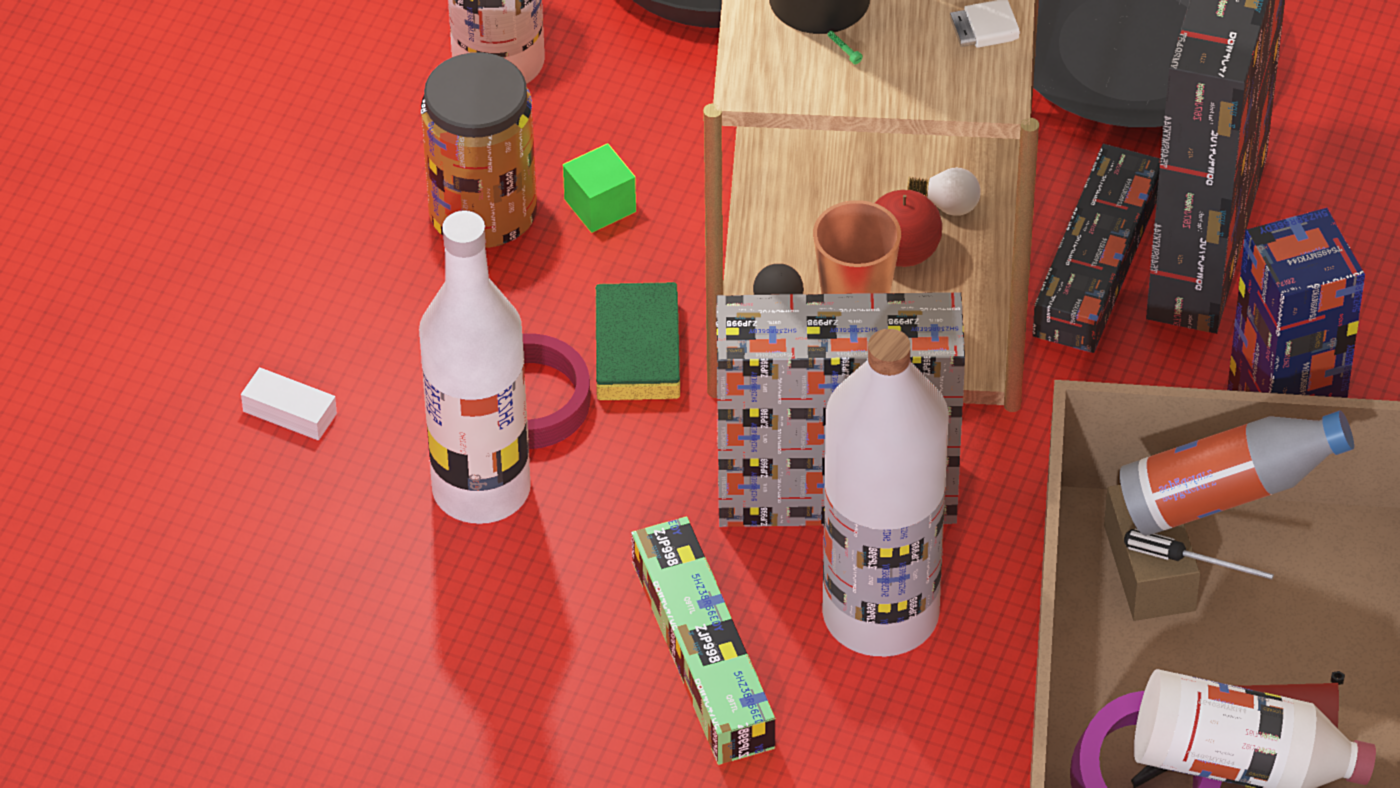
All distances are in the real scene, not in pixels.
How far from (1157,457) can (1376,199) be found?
16.99 inches

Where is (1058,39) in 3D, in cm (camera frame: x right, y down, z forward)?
(29.5, -29.2, 418.0)

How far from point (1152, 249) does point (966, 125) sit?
29.3cm

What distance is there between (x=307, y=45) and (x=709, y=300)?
51.5cm

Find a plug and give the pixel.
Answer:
(985, 24)

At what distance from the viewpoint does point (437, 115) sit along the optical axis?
3.944 meters

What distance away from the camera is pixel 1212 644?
149.27 inches

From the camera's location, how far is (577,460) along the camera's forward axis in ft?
12.832

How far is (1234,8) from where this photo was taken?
380.7 cm

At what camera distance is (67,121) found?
4.138 m

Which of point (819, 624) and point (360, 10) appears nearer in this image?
point (819, 624)

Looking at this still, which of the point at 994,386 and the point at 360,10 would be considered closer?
the point at 994,386

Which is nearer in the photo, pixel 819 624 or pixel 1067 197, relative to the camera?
pixel 819 624

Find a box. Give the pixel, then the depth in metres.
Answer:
[1211,155], 3.829 metres

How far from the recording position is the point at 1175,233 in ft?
12.821

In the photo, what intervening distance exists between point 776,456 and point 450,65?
0.431 meters

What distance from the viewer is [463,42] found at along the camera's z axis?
4124 millimetres

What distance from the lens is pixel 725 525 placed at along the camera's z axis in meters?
3.867

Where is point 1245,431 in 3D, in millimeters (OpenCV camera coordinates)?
(400, 27, 3725)
